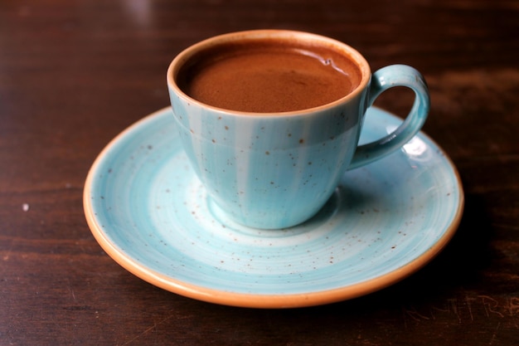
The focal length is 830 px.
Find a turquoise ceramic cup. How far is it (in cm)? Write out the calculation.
Position in the image: (286, 142)
Endpoints: (191, 164), (428, 107)
Size in the image = sqrt((428 - 191)^2 + (164 - 107)^2) = 244 px
Actual size ≈ 7.3 cm
Distance = focal length * actual size / size in the image = 830 * 7.3 / 244 = 24.8 cm
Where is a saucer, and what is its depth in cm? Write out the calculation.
Position in the image: (276, 260)
Endpoints: (87, 220), (455, 226)
Size in the image = sqrt((455 - 87)^2 + (226 - 220)^2) = 368 px
Actual size ≈ 11.6 cm
Distance = focal length * actual size / size in the image = 830 * 11.6 / 368 = 26.2 cm
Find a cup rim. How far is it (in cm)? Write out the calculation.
Position in the image: (261, 36)
Endpoints: (168, 67), (369, 67)
Size in the image = 369 - 168 = 201 px
Actual size ≈ 6.5 cm
Distance = focal length * actual size / size in the image = 830 * 6.5 / 201 = 26.8 cm
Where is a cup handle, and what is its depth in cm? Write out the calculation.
Position in the image: (410, 120)
Endpoints: (370, 163), (412, 67)
Size in the image = sqrt((412 - 370)^2 + (163 - 67)^2) = 105 px
Actual size ≈ 3.3 cm
Distance = focal length * actual size / size in the image = 830 * 3.3 / 105 = 26.1 cm
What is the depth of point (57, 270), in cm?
25.8
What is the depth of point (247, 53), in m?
0.283
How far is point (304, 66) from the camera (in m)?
0.276
